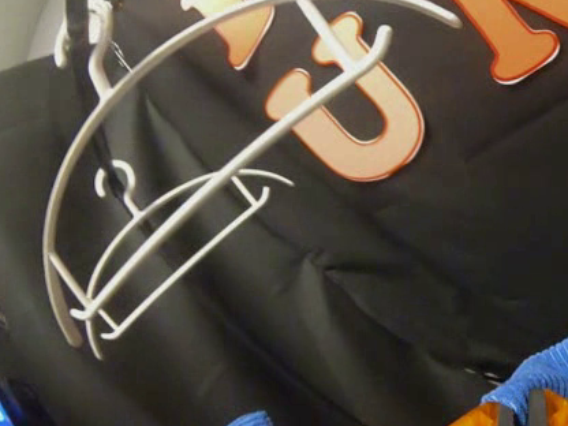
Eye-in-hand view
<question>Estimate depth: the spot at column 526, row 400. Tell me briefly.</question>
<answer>I'd say 11.5cm.</answer>
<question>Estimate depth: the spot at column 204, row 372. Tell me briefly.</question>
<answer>I'd say 90.5cm.</answer>
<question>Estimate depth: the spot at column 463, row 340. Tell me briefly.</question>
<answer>I'd say 101.7cm.</answer>
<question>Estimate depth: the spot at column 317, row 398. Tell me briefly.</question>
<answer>I'd say 96.4cm.</answer>
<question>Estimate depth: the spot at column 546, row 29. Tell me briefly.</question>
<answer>I'd say 50.0cm.</answer>
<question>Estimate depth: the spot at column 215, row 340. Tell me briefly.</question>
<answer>I'd say 95.5cm.</answer>
